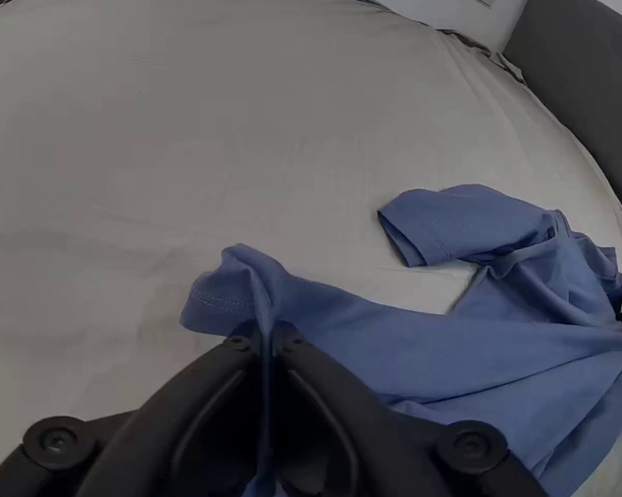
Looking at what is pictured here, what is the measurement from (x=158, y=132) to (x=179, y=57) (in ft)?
0.52

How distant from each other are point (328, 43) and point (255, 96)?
0.835 ft

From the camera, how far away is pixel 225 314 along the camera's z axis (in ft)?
0.45

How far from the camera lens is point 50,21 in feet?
0.89

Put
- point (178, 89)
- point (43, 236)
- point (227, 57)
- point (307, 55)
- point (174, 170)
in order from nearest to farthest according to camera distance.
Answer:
point (43, 236)
point (174, 170)
point (178, 89)
point (227, 57)
point (307, 55)

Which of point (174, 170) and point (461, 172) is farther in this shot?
point (461, 172)

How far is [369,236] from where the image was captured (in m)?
0.21

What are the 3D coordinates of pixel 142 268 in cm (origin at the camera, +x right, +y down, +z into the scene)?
(-9.6, 1.4, 15.0)

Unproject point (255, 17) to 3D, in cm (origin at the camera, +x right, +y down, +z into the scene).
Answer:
(-9.0, -42.5, 41.7)

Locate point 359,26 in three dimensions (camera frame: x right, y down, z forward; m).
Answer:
(0.134, -0.506, 0.543)

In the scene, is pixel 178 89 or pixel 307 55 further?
pixel 307 55

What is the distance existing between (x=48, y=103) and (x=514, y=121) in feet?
2.56

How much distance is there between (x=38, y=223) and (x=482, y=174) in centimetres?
43.7

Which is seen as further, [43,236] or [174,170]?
[174,170]

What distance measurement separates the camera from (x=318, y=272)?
18.4cm

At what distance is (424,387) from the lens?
155 millimetres

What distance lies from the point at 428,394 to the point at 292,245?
126mm

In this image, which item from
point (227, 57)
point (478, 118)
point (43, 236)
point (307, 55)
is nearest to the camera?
point (43, 236)

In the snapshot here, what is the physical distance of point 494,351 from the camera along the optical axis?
178mm

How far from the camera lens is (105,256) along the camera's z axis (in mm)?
144

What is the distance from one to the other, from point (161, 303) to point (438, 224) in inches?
7.77

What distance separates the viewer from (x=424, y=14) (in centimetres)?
89.0

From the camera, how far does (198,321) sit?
140mm
